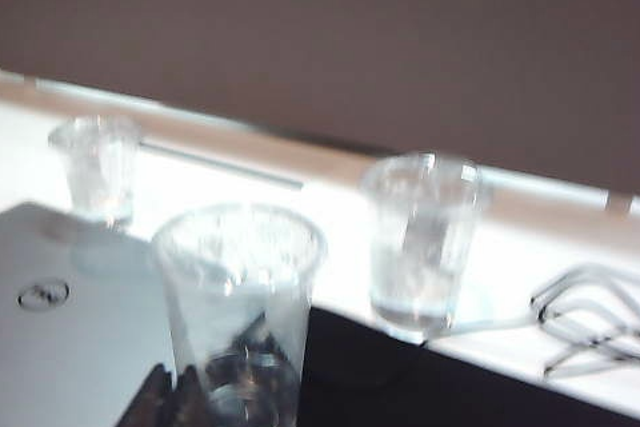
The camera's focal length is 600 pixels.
Q: Which is horizontally closer to the image's left edge, the cup @ [427, 196] or the laptop @ [23, 323]?
A: the laptop
Q: Nudge the laptop @ [23, 323] a little rightward in the picture: are the cup @ [427, 196] and the laptop @ [23, 323] then closer together or further apart?
A: closer together
Q: If fog creeps into the image from the top edge, which of the cup @ [427, 196] or the laptop @ [23, 323] is swallowed first?
A: the cup
